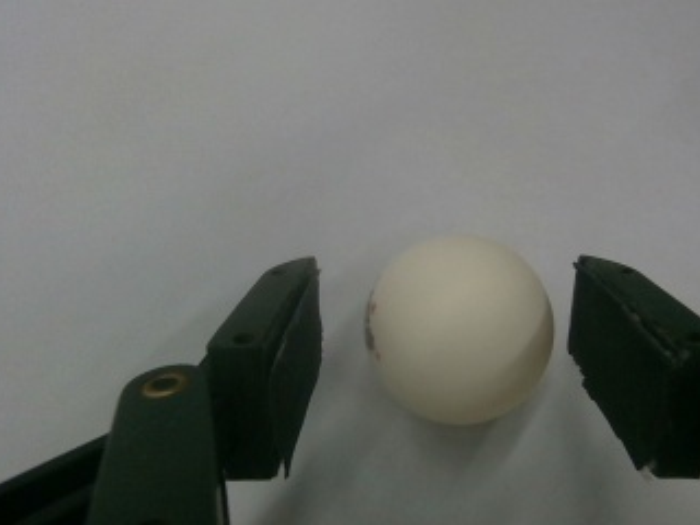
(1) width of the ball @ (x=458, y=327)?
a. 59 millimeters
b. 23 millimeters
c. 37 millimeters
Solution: c. 37 millimeters
